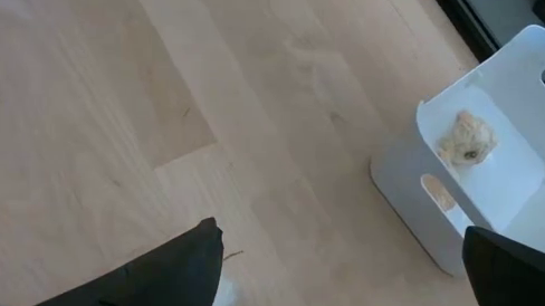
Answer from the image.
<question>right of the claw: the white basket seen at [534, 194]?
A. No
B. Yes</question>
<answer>B. Yes</answer>
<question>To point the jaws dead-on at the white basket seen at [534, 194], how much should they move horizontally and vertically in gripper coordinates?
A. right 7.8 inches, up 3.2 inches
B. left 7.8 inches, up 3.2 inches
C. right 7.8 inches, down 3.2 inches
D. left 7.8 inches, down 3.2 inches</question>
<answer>C. right 7.8 inches, down 3.2 inches</answer>
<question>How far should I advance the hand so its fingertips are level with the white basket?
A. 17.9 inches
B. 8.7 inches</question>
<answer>B. 8.7 inches</answer>
